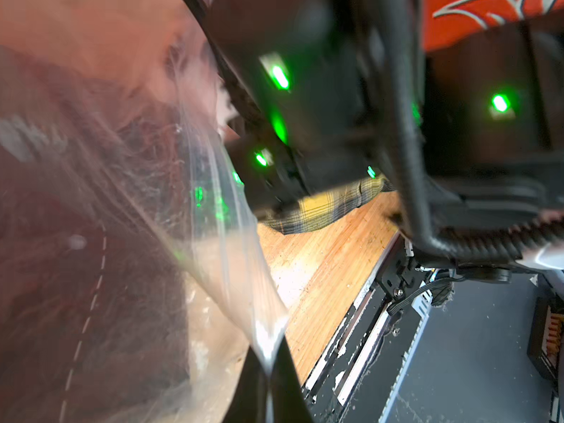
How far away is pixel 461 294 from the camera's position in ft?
1.492

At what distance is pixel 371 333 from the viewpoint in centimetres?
34.7

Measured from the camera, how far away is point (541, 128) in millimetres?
69

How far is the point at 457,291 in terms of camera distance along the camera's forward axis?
17.74 inches

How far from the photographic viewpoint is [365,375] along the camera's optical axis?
330 millimetres

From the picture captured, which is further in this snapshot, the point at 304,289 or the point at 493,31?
the point at 304,289

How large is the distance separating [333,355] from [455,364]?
0.819 feet

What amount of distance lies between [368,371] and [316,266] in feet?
0.492

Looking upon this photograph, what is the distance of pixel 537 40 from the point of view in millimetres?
69

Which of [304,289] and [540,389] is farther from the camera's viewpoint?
[540,389]

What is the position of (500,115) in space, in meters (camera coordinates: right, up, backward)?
(0.063, 0.026, -0.072)

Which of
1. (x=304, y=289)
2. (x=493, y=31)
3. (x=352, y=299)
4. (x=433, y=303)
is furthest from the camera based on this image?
(x=433, y=303)

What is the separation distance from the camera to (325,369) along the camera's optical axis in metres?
0.304

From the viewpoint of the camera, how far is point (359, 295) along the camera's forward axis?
34.7cm

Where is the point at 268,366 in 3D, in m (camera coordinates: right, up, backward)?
(-0.004, -0.045, -0.076)

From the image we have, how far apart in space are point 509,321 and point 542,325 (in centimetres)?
10.2

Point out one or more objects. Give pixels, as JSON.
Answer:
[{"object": "film", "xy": [226, 256]}]

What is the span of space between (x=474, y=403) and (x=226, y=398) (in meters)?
0.428
